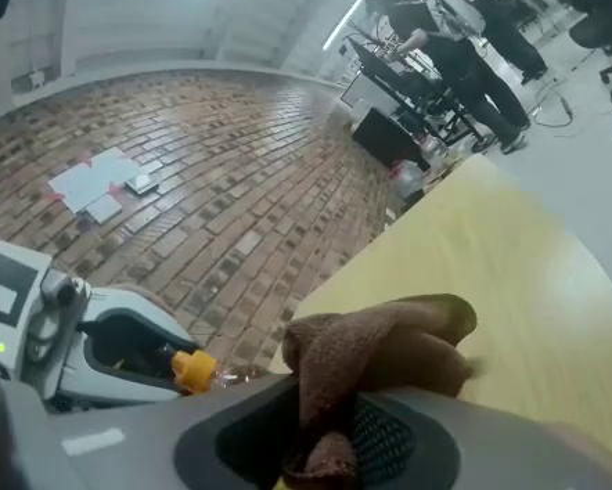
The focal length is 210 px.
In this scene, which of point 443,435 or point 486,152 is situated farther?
point 486,152

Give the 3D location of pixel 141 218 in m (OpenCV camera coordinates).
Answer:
(-0.502, -0.094, 0.563)

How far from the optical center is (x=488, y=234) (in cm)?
15.7

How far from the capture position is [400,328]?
80mm

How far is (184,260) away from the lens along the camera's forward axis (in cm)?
56.3

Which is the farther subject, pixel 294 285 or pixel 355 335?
pixel 294 285

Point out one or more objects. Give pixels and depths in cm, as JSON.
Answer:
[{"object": "orange cap", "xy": [194, 368], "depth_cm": 14.0}]

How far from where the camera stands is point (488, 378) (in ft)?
0.28

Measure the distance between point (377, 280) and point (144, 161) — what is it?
35.42 inches

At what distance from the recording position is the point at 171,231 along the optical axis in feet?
1.94

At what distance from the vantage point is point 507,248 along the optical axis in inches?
5.05

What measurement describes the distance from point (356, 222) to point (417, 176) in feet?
3.31

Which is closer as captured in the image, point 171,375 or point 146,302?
point 171,375

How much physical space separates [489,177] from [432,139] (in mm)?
2206

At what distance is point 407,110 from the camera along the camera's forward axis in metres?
2.15

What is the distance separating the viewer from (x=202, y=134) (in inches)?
37.24

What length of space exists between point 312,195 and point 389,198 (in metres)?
0.88

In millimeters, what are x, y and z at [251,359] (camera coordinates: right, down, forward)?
(-147, 294, 491)
